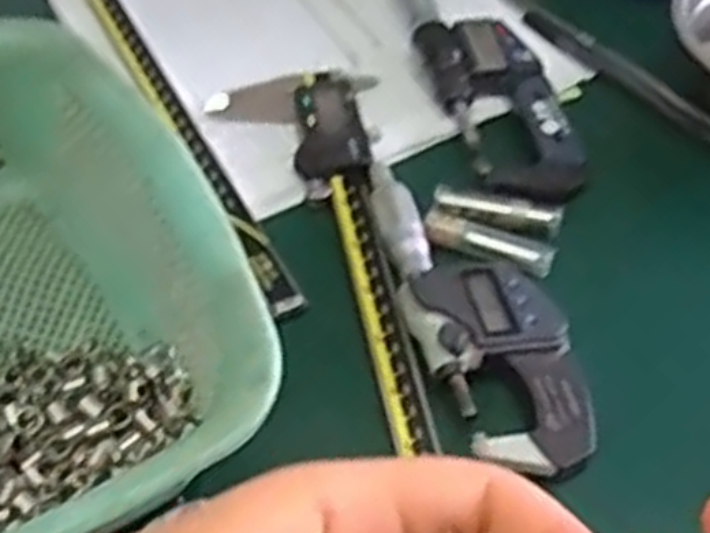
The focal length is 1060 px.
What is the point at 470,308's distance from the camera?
0.421 metres

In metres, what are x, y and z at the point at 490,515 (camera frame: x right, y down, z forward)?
(0.028, 0.051, 0.217)

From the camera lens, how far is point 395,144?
1.671 ft

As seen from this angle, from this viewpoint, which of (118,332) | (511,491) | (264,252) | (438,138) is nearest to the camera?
(511,491)

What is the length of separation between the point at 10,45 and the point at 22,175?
6.3 centimetres

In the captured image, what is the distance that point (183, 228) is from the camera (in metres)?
0.378

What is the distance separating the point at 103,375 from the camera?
1.307 feet

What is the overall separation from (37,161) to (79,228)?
0.125 ft

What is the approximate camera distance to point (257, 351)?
343 mm

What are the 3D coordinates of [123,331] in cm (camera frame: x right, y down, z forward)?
(-9.1, 2.5, 41.2)

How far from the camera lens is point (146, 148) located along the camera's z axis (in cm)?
39.7

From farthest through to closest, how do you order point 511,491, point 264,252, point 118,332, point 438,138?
1. point 438,138
2. point 264,252
3. point 118,332
4. point 511,491

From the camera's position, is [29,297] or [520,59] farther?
[520,59]

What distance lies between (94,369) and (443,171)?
0.197 metres

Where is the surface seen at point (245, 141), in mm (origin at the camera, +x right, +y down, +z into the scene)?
(-52, -60, 504)

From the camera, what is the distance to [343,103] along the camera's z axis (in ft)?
1.657

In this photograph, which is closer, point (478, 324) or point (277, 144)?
point (478, 324)

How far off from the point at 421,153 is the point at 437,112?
1.17 inches

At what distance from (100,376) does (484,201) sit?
0.611 ft

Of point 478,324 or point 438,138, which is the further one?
point 438,138

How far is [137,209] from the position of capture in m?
0.404

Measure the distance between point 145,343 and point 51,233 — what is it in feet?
0.267

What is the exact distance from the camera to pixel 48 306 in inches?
17.03
